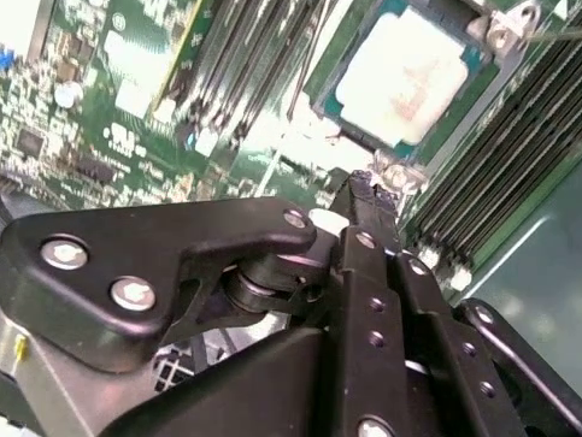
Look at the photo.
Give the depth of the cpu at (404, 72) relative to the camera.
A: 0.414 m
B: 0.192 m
B
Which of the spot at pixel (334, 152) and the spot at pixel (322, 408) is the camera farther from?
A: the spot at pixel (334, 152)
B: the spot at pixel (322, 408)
A
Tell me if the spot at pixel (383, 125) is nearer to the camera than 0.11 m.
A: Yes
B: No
B
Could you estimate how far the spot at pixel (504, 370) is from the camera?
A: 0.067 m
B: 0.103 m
B
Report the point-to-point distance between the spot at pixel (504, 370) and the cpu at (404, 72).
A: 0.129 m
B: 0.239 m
A
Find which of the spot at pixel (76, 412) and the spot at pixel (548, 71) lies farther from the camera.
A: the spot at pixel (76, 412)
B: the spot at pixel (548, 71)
B
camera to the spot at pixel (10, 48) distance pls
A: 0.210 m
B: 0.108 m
A
